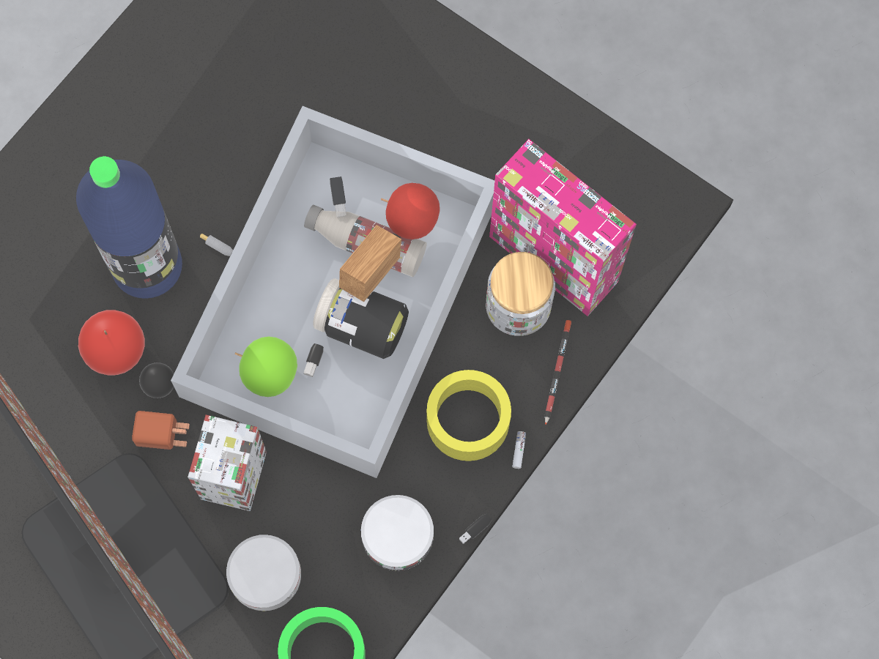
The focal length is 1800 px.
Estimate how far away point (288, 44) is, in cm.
231.8
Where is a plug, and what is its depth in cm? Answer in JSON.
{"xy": [217, 244], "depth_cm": 222.3}
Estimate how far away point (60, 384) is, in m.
2.182
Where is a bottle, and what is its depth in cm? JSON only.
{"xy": [129, 227], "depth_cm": 199.2}
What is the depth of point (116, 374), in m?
2.154
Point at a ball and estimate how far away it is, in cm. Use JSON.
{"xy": [156, 380], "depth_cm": 214.1}
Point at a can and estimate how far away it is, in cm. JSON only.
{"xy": [397, 532], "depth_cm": 209.6}
